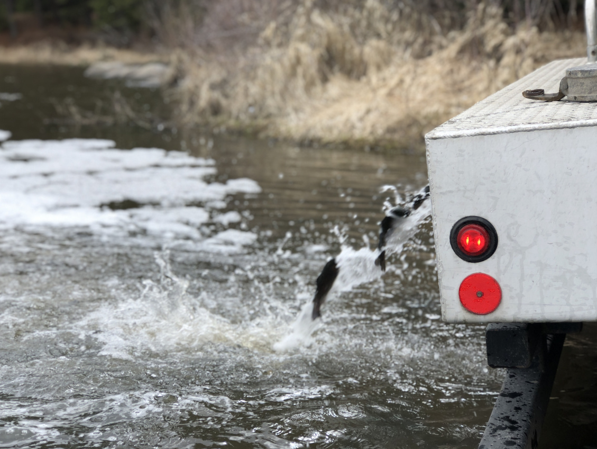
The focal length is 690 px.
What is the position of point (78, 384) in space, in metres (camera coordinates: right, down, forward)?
(-1.09, 0.79, 3.40)

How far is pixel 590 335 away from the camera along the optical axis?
411 centimetres

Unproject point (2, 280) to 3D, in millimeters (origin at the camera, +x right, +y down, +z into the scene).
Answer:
(-2108, 402, 4907)

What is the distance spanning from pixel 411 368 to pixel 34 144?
938 cm

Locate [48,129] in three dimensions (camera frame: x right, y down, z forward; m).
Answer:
(-4.81, -1.83, 13.28)

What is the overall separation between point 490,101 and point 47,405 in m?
2.41

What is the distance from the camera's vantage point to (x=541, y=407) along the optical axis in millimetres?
2673

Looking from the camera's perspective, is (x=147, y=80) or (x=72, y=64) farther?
(x=72, y=64)

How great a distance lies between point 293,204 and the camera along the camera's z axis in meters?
7.38

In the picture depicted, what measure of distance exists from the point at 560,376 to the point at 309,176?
5597 millimetres

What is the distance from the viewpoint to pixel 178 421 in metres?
3.10

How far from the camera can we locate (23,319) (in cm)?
419

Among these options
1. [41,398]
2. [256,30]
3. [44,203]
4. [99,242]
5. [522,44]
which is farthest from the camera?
[256,30]

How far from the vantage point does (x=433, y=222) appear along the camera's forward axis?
222cm

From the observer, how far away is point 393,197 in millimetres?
7615

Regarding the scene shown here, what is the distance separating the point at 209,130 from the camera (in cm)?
1337

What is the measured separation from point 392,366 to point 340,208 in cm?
354

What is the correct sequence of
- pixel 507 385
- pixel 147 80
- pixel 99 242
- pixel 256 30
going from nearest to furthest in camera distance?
pixel 507 385 → pixel 99 242 → pixel 256 30 → pixel 147 80

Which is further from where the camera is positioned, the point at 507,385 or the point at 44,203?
the point at 44,203

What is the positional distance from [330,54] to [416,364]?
10.2 meters

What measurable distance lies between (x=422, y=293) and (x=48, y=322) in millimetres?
2487

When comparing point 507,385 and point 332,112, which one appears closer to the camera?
point 507,385

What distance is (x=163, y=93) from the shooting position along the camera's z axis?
66.2ft
